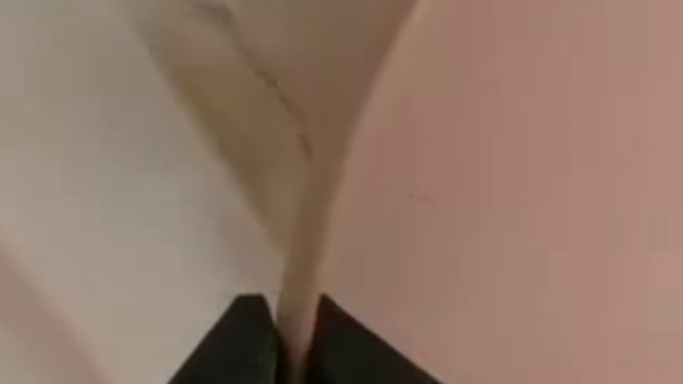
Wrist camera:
From this vantage point, how far off is the spot at <23, 152> (inches)? Digits only. -> 5.1
From this vantage point, how far off is the spot at <204, 255> (inches)? Digits only. -> 5.8
From this vantage point, how far off is the spot at <126, 324> (inches)? Digits only. -> 5.9
From this vantage point, how far off is the spot at <69, 260> (inches)? Digits only. -> 5.5
From this vantage point, how far off is the spot at <586, 6> (inches)? Digits only. -> 5.2
